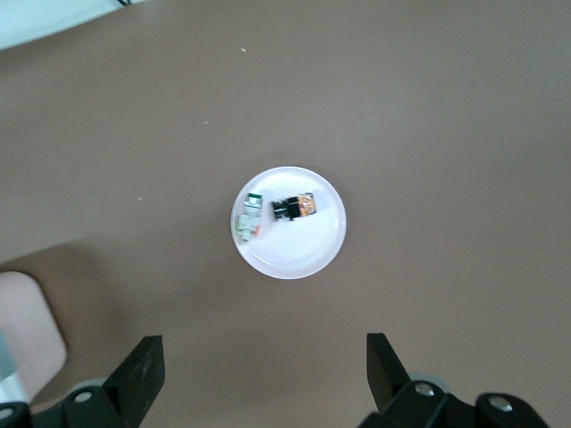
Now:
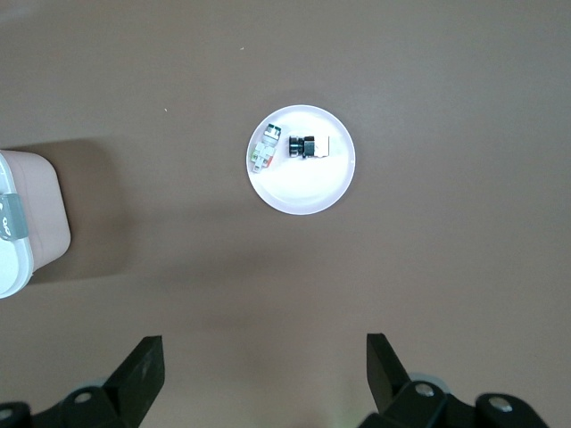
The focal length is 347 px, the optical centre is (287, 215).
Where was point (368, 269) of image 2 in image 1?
[381, 318]
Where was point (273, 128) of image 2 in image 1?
[254, 198]
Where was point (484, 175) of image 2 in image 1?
[479, 198]
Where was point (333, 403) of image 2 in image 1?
out of view
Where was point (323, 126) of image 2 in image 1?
[304, 183]
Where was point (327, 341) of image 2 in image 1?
[356, 400]
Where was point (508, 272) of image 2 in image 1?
[526, 291]
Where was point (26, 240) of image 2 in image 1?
[15, 375]
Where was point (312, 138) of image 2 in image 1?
[296, 199]
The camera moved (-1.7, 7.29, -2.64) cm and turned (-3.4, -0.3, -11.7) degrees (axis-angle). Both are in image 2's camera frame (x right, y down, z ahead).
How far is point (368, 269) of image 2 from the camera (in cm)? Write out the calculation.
In image 1: (381, 318)
Lens distortion: small
Without the rotation = (381, 318) rotated by (3.4, 0.3, 11.7) degrees = (361, 313)
Shift in y = 313 - 269 = 44 px
Pixels from centre = 313 - 215 = 98 px
Depth = (focal length * move down - pixels from centre * move ahead) / shift = (347 * 7.29 - 98 * (-2.64)) / 44 = (2529.63 - (-258.72)) / 44 = 2788.35 / 44 = 63.4 cm
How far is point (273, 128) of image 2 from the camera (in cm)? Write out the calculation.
In image 1: (254, 198)
Lens distortion: small
Without the rotation = (254, 198) rotated by (3.4, 0.3, 11.7) degrees = (262, 171)
Shift in y = 171 - 128 = 43 px
Pixels from centre = 171 - 215 = -44 px
Depth = (focal length * move down - pixels from centre * move ahead) / shift = (347 * 7.29 - (-44) * (-2.64)) / 43 = (2529.63 - 116.16) / 43 = 2413.47 / 43 = 56.1 cm
